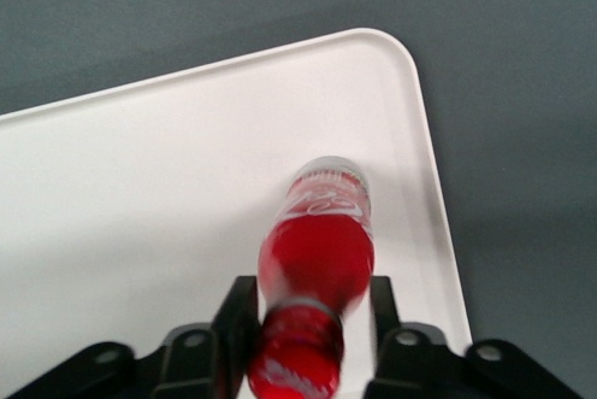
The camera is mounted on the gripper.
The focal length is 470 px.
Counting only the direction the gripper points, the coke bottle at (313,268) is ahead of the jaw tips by 0.9cm.
